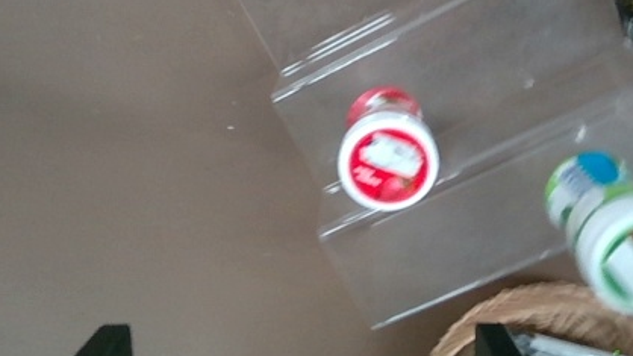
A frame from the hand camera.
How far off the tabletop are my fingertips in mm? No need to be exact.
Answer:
The tool tip's height over the tabletop is 341 mm.
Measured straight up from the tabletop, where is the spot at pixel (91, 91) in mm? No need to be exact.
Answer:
Relative to the tabletop, the height of the spot at pixel (91, 91) is 0 mm.
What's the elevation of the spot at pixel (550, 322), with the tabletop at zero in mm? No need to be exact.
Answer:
Relative to the tabletop, the height of the spot at pixel (550, 322) is 15 mm.
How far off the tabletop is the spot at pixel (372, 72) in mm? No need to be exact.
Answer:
Relative to the tabletop, the height of the spot at pixel (372, 72) is 83 mm.
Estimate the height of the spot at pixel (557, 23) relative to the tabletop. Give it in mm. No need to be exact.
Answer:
The spot at pixel (557, 23) is 76 mm above the tabletop.
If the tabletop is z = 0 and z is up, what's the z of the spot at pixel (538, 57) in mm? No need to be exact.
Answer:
Measured up from the tabletop, the spot at pixel (538, 57) is at 76 mm.
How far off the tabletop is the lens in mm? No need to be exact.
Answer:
The camera is 472 mm above the tabletop.
